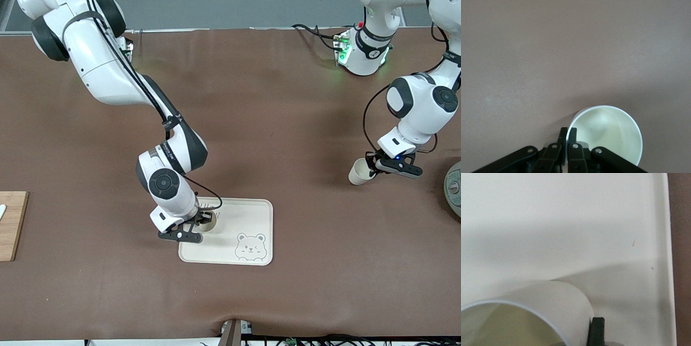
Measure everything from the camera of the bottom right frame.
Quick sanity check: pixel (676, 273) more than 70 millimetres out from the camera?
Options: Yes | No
Yes
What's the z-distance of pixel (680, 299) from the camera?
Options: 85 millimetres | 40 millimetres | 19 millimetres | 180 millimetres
180 millimetres
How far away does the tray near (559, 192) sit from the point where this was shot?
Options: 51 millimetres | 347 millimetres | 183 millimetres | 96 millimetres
183 millimetres
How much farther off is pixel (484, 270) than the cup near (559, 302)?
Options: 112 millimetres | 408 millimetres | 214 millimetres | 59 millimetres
59 millimetres
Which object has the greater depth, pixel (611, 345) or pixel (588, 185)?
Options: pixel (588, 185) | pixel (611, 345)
pixel (588, 185)
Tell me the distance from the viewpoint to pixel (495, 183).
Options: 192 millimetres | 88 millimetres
192 millimetres
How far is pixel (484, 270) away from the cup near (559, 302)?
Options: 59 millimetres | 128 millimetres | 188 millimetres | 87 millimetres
87 millimetres
